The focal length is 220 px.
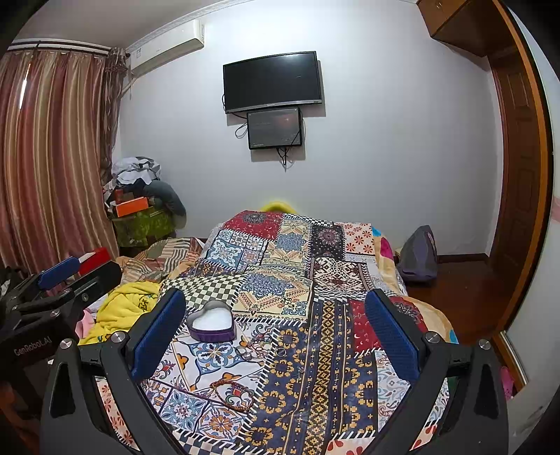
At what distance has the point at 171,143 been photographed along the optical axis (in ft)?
5.603

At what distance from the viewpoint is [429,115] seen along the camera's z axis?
1158 mm

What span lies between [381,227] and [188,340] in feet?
5.292

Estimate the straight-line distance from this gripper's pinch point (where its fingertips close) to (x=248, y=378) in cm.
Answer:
27.0

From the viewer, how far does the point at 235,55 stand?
1.322 m

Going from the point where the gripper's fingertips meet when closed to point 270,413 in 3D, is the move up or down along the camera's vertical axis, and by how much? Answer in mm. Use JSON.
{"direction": "down", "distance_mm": 232}

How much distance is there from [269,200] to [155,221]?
100.0 centimetres

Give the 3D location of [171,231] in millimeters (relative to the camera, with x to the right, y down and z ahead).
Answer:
(-969, -3, 1894)

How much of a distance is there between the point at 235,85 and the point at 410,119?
1.356 m

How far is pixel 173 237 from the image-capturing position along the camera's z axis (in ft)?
6.527

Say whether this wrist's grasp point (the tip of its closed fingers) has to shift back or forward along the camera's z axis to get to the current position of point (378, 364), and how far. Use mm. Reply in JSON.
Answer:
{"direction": "forward", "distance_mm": 123}

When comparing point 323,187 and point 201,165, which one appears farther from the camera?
point 201,165

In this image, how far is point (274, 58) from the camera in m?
1.229

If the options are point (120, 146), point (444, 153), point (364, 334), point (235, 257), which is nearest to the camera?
point (364, 334)

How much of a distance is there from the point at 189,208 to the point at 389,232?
1762 mm

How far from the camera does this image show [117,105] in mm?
1586

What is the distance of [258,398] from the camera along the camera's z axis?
258mm

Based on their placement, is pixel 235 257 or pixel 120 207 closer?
pixel 235 257

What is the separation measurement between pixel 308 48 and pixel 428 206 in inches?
61.70

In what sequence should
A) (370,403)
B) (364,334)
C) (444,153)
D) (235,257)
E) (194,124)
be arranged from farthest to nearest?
1. (194,124)
2. (444,153)
3. (235,257)
4. (364,334)
5. (370,403)

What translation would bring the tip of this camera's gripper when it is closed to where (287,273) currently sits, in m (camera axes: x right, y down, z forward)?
(0.043, 0.093, 0.534)

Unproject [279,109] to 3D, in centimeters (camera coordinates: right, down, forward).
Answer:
(4.1, -87.5, 137.4)

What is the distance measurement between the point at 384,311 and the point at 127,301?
72.8 cm

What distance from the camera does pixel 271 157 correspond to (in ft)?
5.205

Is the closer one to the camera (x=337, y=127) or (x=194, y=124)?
(x=337, y=127)

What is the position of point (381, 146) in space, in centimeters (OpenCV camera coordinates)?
(79.7, -62.6, 136.0)

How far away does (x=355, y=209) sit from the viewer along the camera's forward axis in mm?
1582
